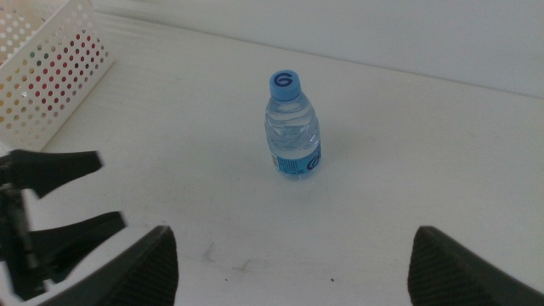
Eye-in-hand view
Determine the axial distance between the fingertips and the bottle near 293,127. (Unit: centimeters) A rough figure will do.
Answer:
29 centimeters more.
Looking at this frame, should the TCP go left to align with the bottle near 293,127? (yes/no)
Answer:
No.
